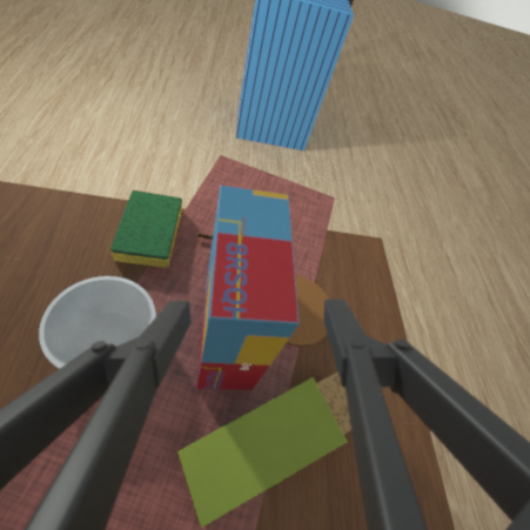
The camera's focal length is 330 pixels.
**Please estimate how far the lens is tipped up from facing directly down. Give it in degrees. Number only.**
36

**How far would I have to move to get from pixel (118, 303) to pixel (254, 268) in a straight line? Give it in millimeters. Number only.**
203

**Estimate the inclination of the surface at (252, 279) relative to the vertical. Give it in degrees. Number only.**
90

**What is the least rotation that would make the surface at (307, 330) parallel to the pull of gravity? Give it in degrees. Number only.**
90

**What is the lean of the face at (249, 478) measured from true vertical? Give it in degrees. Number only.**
70

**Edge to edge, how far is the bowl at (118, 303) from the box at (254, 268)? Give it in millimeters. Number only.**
46

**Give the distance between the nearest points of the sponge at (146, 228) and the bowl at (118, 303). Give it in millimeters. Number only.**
46

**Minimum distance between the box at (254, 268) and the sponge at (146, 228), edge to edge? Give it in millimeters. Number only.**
53

